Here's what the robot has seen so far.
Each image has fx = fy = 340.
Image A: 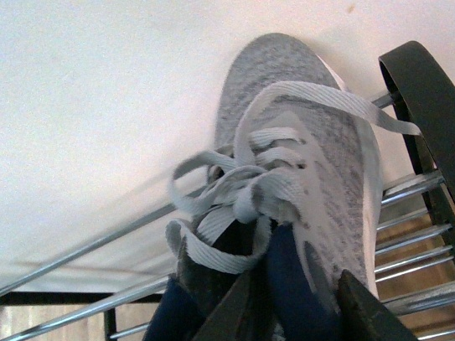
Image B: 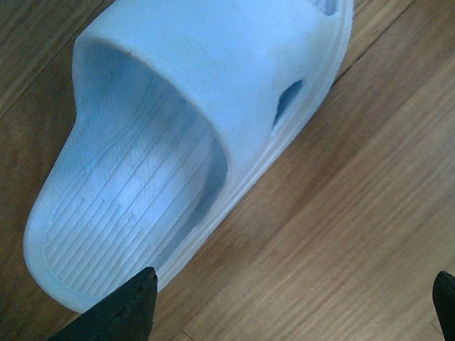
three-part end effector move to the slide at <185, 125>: Left: 0.052 m, then up: 0.018 m, then forward: 0.096 m.
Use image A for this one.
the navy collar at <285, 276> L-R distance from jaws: Left: 0.004 m.
